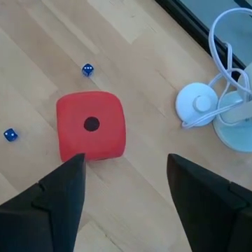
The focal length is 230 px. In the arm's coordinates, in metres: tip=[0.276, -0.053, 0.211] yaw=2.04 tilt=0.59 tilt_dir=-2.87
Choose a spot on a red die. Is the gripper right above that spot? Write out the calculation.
Red die: pixel (92, 126)
Spot straight below the gripper: (94, 171)
Gap right in the image ≈ -0.010 m
Gap up in the image ≈ 0.049 m
Image right, in the arm's axes = (cos(yaw), sin(yaw)) = (cos(2.04), sin(2.04)) = (-0.452, 0.892)
Image up, in the arm's axes = (-sin(yaw), cos(yaw)) = (-0.892, -0.452)
Move = gap right * image right + gap up * image up = -0.010 * (-0.452, 0.892) + 0.049 * (-0.892, -0.452) = (-0.039, -0.031) m
Goal = tip + move = (0.276, -0.053) + (-0.039, -0.031) = (0.237, -0.084) m
Distance to move = sqrt((-0.039)^2 + (-0.031)^2) = 0.050 m
Lined up (within 0.02 m)? 0.050 >= 0.02, so no
